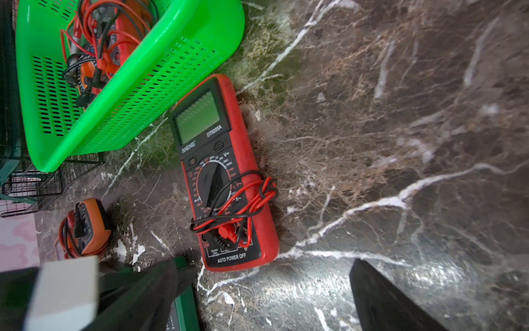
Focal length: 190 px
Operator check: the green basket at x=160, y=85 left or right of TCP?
Left
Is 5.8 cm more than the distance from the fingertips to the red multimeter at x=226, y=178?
No
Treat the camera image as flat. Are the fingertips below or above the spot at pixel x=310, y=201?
Below
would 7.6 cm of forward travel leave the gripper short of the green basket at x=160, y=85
Yes
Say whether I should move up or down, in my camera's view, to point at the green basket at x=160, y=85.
Up
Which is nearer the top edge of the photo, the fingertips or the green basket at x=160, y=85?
The green basket at x=160, y=85
